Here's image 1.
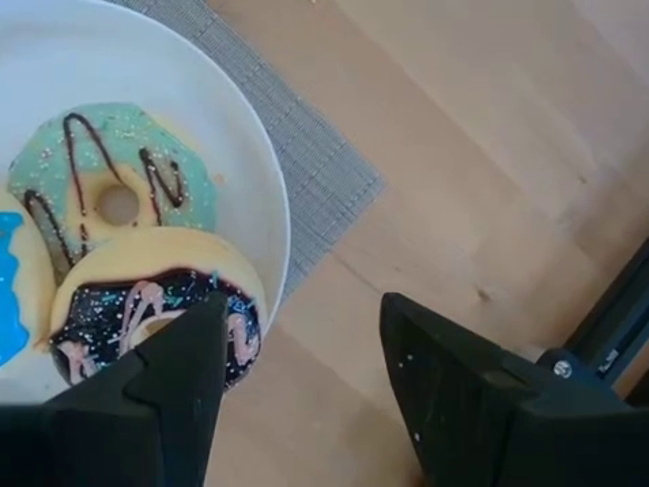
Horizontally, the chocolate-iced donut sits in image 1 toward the left.
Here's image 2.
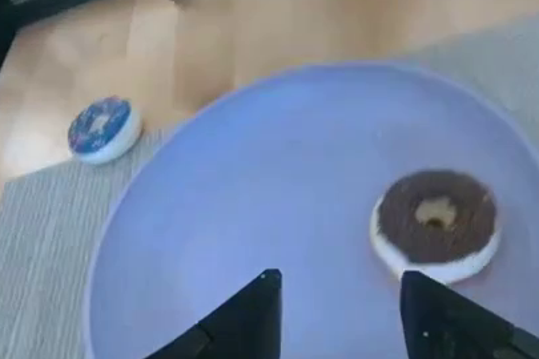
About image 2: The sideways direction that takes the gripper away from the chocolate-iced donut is left.
